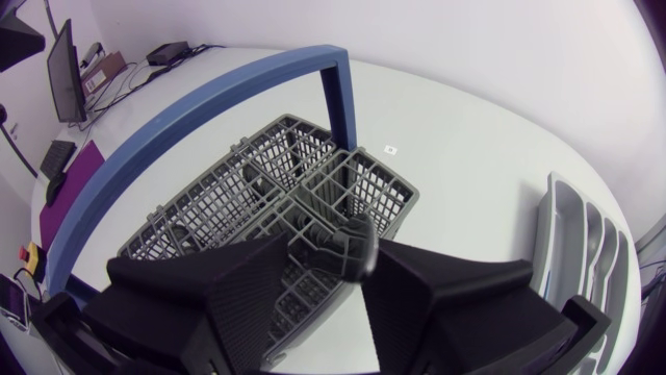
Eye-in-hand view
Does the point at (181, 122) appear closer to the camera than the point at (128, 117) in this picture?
yes
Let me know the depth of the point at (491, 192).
28.6 cm
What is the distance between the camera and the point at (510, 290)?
4.5 cm
